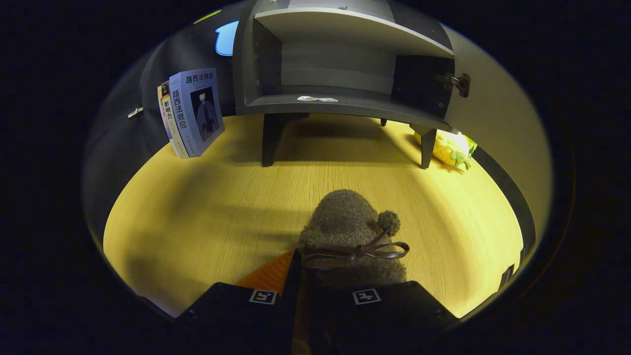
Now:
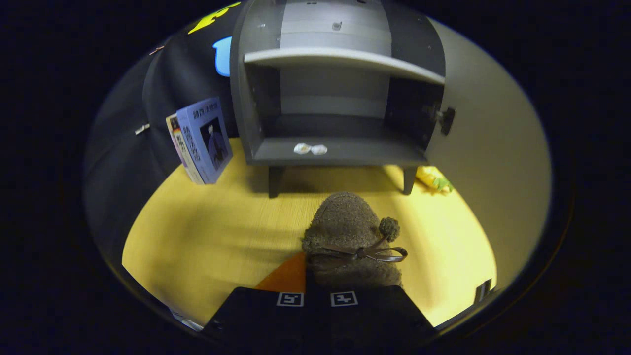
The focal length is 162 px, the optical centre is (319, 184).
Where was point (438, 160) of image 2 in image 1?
[461, 124]
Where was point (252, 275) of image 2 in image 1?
[237, 265]
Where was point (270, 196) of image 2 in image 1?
[263, 165]
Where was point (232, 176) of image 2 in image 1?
[221, 149]
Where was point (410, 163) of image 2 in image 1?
[430, 124]
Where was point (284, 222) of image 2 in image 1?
[279, 195]
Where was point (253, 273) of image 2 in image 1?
[238, 264]
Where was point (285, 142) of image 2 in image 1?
[286, 96]
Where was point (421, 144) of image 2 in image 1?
[437, 113]
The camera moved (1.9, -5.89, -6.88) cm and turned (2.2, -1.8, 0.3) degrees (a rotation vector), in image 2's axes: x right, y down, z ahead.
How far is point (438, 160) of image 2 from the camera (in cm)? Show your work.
In image 1: (461, 124)
Lens distortion: too large to triangulate
Depth by eye ≈ 22.9 cm
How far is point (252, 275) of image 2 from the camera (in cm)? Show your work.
In image 1: (237, 265)
Lens distortion: too large to triangulate
Depth by eye ≈ 21.1 cm
